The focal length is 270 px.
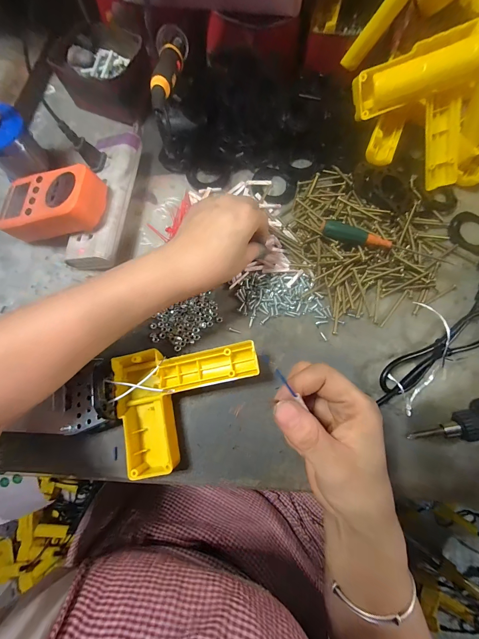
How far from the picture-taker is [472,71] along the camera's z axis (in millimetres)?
263

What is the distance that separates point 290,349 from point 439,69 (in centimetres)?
31.3

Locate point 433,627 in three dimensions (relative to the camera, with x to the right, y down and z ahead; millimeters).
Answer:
(564, 894, 776)

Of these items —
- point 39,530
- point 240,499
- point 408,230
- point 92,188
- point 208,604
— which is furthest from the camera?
point 39,530

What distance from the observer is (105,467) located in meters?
0.283

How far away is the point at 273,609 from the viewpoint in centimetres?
21.8

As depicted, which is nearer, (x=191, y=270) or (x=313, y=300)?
(x=191, y=270)

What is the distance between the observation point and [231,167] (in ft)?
1.156

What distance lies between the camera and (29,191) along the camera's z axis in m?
0.292

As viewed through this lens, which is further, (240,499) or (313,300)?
(240,499)

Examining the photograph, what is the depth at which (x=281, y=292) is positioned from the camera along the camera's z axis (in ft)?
1.003

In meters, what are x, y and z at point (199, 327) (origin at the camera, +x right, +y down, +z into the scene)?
(-0.045, 0.009, 0.303)

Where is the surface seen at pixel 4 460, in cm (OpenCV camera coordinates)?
(-24.0, 14.5, 27.4)

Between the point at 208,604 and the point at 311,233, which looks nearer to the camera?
the point at 208,604

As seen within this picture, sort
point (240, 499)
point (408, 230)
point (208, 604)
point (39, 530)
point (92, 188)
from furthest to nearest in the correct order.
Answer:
1. point (39, 530)
2. point (240, 499)
3. point (408, 230)
4. point (92, 188)
5. point (208, 604)

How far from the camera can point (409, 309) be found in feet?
1.002

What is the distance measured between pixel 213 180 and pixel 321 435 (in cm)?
33.0

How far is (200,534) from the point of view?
315 mm

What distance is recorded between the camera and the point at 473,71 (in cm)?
26.3

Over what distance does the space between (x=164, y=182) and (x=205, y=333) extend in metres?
0.211

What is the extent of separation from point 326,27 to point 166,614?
60.6cm

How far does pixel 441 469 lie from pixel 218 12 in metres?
0.554

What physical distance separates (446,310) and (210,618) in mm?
360
